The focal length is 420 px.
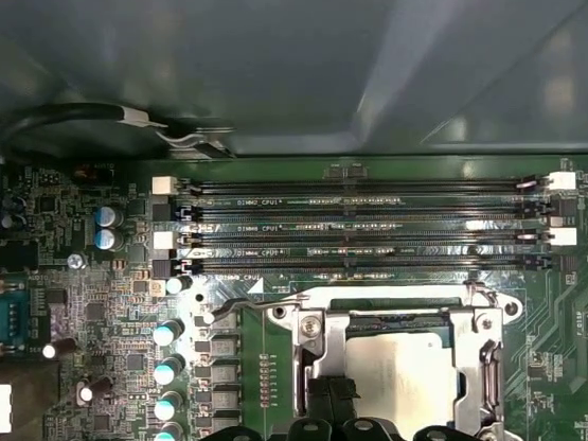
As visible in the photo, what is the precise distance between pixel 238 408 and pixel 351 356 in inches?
1.95

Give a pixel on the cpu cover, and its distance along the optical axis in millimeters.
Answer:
(477, 364), 160 millimeters

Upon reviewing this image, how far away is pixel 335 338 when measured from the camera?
0.162 m

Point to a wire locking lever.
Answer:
(239, 304)

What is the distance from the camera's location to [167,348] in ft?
0.555

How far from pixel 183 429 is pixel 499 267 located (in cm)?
14.4

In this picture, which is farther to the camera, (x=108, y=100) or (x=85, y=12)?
(x=108, y=100)

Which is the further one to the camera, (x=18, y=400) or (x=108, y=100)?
(x=18, y=400)

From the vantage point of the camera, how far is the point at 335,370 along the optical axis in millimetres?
161

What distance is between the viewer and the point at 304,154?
0.566 ft

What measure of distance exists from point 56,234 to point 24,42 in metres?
0.104

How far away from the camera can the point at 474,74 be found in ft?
0.316

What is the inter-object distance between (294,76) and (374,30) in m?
0.029

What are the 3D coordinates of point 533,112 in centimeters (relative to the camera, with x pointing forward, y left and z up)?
(12.5, -7.2, 3.2)

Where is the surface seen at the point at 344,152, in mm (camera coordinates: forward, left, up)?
(170, -21, 27)

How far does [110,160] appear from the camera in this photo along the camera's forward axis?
0.173 metres

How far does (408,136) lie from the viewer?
0.150 m

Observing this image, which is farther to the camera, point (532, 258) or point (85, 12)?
point (532, 258)

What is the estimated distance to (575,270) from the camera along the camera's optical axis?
6.61 inches
